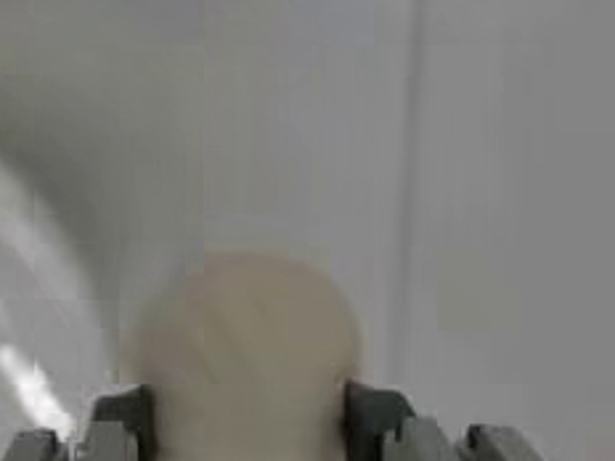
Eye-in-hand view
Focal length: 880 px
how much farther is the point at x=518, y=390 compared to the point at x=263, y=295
327 mm
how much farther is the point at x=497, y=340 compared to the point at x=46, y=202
148 mm
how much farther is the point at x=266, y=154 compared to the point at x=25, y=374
86 mm
